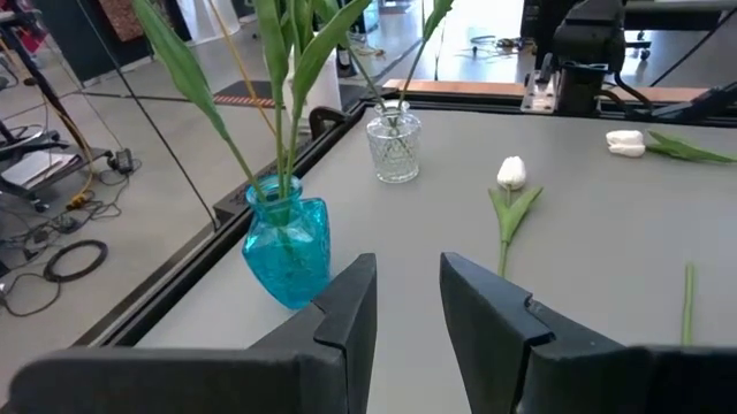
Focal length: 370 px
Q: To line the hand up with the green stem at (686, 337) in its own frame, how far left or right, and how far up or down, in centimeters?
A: The gripper should go 24cm to the right and 14cm down.
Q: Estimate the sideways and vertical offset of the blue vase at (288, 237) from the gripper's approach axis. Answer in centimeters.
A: The alignment correction needed for the blue vase at (288, 237) in the gripper's own frame is 8cm to the left and 7cm down.
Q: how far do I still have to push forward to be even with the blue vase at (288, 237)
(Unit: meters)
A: 0.18m forward.
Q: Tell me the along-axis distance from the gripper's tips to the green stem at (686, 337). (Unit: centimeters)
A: I'd say 14cm.
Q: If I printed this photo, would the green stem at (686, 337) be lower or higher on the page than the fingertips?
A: In the photo, the green stem at (686, 337) appears lower than the fingertips.
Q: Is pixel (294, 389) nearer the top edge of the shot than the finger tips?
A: No.
